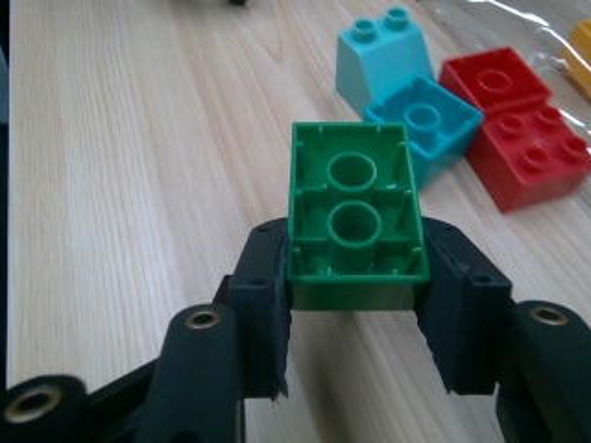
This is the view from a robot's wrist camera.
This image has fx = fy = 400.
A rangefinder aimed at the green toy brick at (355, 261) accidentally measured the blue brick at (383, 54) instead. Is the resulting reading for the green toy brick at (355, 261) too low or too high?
Too high.

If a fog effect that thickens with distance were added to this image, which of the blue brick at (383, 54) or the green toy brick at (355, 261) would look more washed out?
The blue brick.

